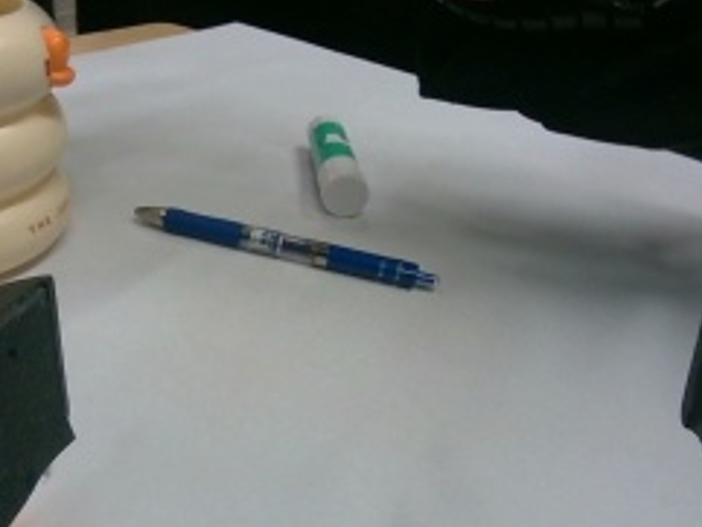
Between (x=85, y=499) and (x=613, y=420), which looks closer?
(x=85, y=499)

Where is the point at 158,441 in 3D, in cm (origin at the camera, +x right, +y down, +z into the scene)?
(-6.2, 5.7, 19.8)

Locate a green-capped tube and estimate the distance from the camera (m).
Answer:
[333,167], 0.350 m

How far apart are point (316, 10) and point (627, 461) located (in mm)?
1350

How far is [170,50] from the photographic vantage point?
56.4cm

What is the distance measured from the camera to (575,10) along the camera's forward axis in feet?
0.88

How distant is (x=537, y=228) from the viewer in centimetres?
38.7

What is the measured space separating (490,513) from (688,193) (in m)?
0.38

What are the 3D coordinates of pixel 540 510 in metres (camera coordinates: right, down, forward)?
(0.061, 0.080, 0.205)

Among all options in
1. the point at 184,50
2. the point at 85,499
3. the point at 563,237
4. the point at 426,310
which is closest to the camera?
the point at 85,499

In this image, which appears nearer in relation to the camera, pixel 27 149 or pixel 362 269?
pixel 27 149

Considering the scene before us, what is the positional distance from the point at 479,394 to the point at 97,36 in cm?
56.8

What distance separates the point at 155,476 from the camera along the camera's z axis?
18.6 centimetres

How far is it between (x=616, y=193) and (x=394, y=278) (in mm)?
236

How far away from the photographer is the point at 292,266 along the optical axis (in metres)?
0.30

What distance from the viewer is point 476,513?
199mm

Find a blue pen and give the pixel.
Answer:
(289, 246)

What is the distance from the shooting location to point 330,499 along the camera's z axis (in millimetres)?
192

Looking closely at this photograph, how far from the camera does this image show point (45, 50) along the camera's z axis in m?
0.23
